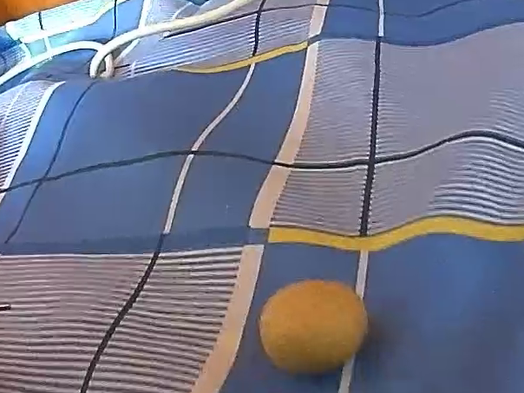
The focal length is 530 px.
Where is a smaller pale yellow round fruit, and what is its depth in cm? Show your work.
Location: (316, 320)
Opposite edges: (261, 335), (366, 317)
Size in pixels = √((366 − 261)² + (335 − 317)²) = 107 px
Real size ≈ 2.8 cm
Depth = focal length × real size / size in pixels = 530 × 2.8 / 107 = 13.9 cm
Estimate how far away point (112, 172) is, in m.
0.25
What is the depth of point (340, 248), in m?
0.18
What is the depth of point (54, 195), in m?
0.25
